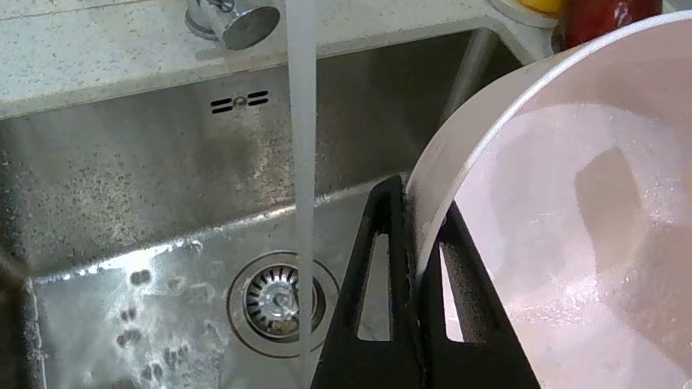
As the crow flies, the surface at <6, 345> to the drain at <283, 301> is 24.8cm.
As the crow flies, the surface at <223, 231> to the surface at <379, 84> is 23.2cm.
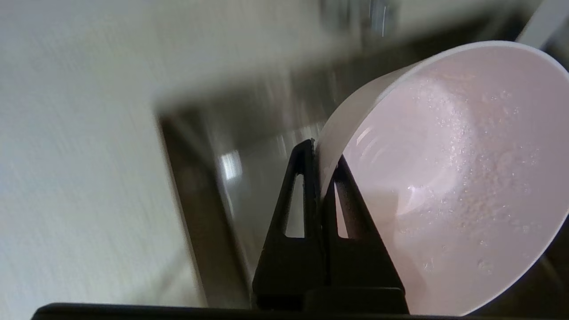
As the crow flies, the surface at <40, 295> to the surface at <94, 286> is 4.6cm.
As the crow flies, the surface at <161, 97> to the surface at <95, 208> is 13.5cm.
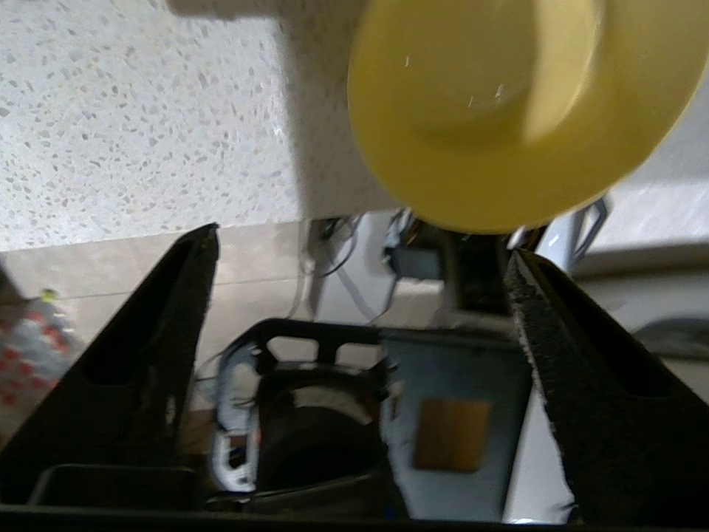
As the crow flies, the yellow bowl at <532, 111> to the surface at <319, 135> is 10.6cm.
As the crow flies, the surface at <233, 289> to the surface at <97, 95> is 114.4cm.
